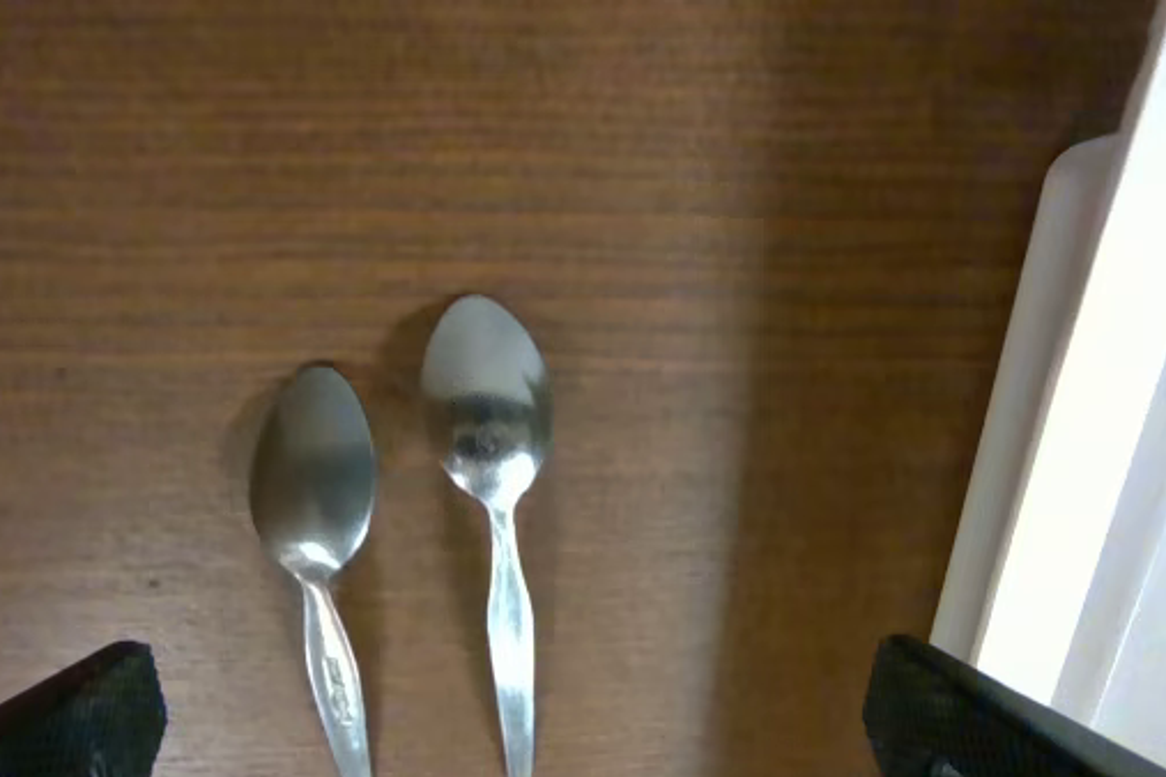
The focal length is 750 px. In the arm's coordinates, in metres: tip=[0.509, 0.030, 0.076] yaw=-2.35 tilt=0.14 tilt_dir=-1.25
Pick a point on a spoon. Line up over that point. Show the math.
Spoon: pixel (484, 375)
Spot straight below the gripper: (495, 458)
Error right in the image ~ -0.003 m
Error up in the image ~ 0.017 m
Image right, in the arm's axes = (cos(yaw), sin(yaw)) = (cos(-2.35), sin(-2.35)) = (-0.703, -0.711)
Image up, in the arm's axes = (-sin(yaw), cos(yaw)) = (0.711, -0.703)
Move = error right * image right + error up * image up = -0.003 * (-0.703, -0.711) + 0.017 * (0.711, -0.703) = (0.014, -0.010) m
Goal = tip + move = (0.509, 0.030) + (0.014, -0.010) = (0.523, 0.020) m
Length of the move = sqrt(0.014**2 + (-0.010)**2) = 0.017 m
Lined up before the move (within 0.02 m)? 0.017 < 0.02, so yes
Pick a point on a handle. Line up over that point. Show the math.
Handle: pixel (325, 642)
Spot straight below the gripper: (495, 458)
Error right in the image ~ -0.041 m
Error up in the image ~ -0.048 m
Image right, in the arm's axes = (cos(yaw), sin(yaw)) = (cos(-2.35), sin(-2.35)) = (-0.703, -0.711)
Image up, in the arm's axes = (-sin(yaw), cos(yaw)) = (0.711, -0.703)
Move = error right * image right + error up * image up = -0.041 * (-0.703, -0.711) + (-0.048) * (0.711, -0.703) = (-0.005, 0.063) m
Goal = tip + move = (0.509, 0.030) + (-0.005, 0.063) = (0.504, 0.093) m
Length of the move = sqrt((-0.005)**2 + 0.063**2) = 0.063 m
Lined up before the move (within 0.02 m)? 0.063 >= 0.02, so no
